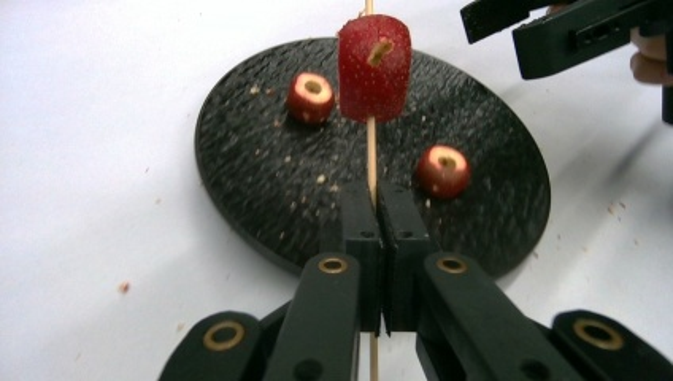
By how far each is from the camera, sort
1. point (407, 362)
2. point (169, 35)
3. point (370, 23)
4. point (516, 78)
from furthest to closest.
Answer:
point (516, 78)
point (169, 35)
point (407, 362)
point (370, 23)

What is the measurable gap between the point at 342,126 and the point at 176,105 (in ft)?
0.362

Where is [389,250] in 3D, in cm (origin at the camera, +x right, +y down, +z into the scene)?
(1.1, 1.2, 7.3)

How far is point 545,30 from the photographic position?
6.44 inches

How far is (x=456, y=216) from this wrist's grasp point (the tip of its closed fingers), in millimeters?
94

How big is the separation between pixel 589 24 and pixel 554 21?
15 mm

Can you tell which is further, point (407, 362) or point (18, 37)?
point (18, 37)

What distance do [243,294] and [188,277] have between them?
27 mm

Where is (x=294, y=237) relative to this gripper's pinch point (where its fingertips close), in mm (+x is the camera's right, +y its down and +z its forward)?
(-29, 14, 46)

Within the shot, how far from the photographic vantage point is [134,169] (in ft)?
0.630

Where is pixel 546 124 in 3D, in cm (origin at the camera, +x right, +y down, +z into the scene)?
(16.9, -5.3, 27.6)

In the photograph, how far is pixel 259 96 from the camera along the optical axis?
22.1cm

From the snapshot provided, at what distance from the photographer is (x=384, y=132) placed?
0.746 ft

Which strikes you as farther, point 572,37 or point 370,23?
point 572,37

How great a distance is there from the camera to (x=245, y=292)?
0.159 metres

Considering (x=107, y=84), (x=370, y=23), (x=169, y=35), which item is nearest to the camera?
(x=370, y=23)

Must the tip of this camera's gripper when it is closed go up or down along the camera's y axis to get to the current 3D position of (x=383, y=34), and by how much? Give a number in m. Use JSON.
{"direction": "up", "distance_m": 0.045}

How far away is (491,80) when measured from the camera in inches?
12.01

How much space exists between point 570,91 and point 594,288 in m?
0.205

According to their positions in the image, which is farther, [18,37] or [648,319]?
[18,37]

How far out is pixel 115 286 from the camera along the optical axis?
15.2cm

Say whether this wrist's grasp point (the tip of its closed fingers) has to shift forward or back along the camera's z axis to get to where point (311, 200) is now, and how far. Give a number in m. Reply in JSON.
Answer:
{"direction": "forward", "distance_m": 0.067}

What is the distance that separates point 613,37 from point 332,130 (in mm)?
149

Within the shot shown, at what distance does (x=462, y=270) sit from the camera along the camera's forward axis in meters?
0.063

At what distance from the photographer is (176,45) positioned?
0.881 feet

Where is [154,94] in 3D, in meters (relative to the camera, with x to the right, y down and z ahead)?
(-0.123, -0.065, 0.231)

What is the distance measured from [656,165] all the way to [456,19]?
0.753ft
